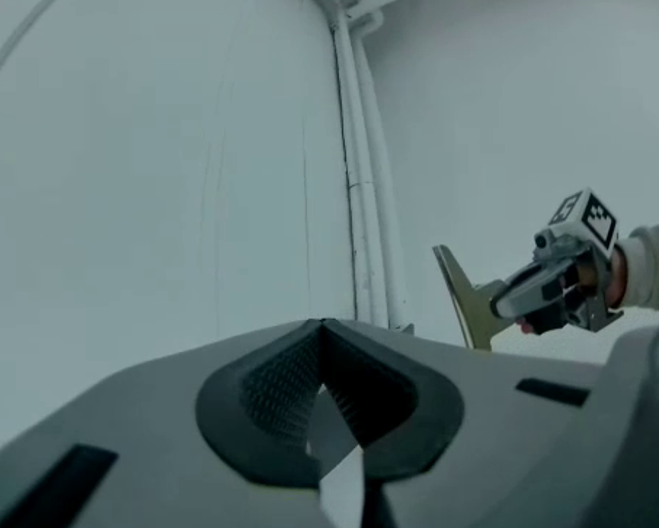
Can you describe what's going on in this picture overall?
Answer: A gripper's body fills the bottom of the view, looking up at a plain pale wall with pipes running up it. On the right, a hand is using another gripper-like device with patterned markers to hold a flat, yellowish-brown object.
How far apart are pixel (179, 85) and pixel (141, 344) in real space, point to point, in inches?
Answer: 21.6 inches
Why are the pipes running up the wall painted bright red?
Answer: They aren't red; they're white or pale grey.
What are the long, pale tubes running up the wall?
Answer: Pipes
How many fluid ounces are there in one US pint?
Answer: 16 US fluid ounces
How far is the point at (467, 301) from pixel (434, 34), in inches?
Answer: 65.7 inches
